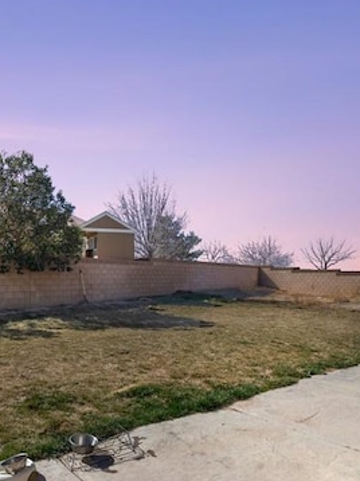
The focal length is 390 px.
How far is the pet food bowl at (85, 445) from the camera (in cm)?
281.1
